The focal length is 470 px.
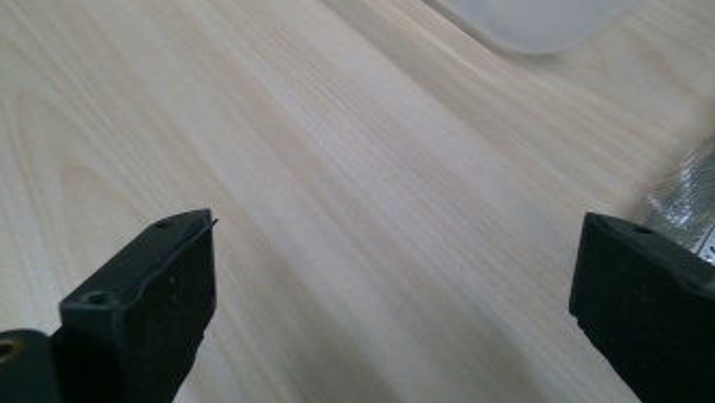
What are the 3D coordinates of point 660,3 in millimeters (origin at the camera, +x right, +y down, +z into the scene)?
(117, -77, 181)

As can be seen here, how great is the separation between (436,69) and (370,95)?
2.7 cm

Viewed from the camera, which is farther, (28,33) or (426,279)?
(28,33)

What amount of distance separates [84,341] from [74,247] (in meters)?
0.093

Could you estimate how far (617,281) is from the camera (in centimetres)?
8.1

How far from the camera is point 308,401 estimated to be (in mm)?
118

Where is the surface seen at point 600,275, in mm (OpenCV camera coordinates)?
(44, 13, 85)

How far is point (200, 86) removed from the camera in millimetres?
168

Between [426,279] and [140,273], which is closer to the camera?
[140,273]

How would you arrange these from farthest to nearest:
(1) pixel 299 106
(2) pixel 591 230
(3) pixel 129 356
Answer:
(1) pixel 299 106, (2) pixel 591 230, (3) pixel 129 356

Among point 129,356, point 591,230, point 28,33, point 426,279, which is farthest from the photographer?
point 28,33

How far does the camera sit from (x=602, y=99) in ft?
0.526

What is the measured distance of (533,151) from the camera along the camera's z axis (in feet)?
0.496

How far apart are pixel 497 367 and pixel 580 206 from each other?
0.183 ft

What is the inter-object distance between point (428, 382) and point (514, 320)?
0.029 metres

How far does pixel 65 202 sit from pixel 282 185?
0.070m

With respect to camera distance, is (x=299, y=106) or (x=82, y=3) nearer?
(x=299, y=106)

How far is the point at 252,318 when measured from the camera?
0.419 ft

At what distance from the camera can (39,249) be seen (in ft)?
0.457

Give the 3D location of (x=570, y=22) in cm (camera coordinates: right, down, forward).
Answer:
(7.0, -5.9, 15.5)

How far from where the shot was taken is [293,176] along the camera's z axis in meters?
0.149

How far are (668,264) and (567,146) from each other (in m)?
0.087

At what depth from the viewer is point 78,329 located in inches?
2.38
